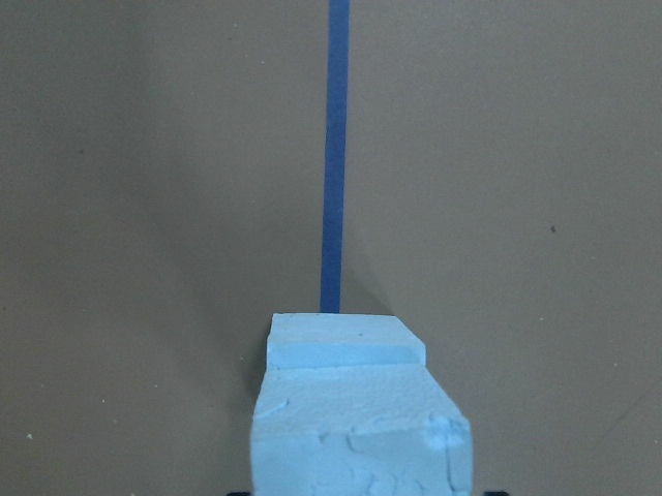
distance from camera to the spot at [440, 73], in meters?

Close to 0.234 meters.

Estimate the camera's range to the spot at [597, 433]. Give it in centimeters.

It's 24.8 centimeters away.

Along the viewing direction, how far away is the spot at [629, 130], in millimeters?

Its depth is about 240 millimeters.

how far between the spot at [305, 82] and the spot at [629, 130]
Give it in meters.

About 0.164 meters.

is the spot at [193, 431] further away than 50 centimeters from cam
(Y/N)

N.

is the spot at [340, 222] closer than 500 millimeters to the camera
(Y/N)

Y.

